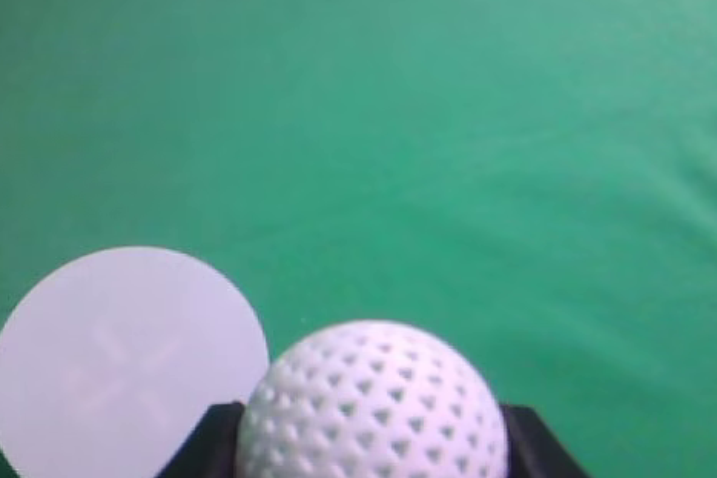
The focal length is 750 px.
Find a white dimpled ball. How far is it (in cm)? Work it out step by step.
Pixel: (370, 454)
Edges: (237, 466), (505, 466)
Span in the image = 505 - 237 = 268 px
True span ≈ 3.6 cm
Distance from the camera = focal length · true span / span in the image = 750 · 3.6 / 268 = 10.1 cm
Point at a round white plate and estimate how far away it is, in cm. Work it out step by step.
Pixel: (135, 338)
Edges: (8, 460), (218, 273)
Span in the image = √((218 - 8)² + (460 - 273)²) = 281 px
True span ≈ 11.7 cm
Distance from the camera = focal length · true span / span in the image = 750 · 11.7 / 281 = 31.2 cm
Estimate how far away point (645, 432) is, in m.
0.321
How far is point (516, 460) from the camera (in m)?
0.100
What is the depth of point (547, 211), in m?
0.348
